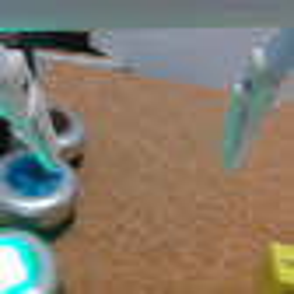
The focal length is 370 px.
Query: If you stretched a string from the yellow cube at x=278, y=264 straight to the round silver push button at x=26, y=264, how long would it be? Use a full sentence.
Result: The direct distance between the yellow cube at x=278, y=264 and the round silver push button at x=26, y=264 works out to 0.176 m.
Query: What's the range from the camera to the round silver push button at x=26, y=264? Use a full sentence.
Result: Along the camera's viewing axis, the round silver push button at x=26, y=264 is 0.227 m out.
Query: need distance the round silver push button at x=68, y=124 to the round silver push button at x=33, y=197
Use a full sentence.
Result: The round silver push button at x=68, y=124 and the round silver push button at x=33, y=197 are 0.097 m apart.
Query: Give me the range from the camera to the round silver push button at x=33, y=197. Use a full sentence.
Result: The depth of the round silver push button at x=33, y=197 is 0.268 m.
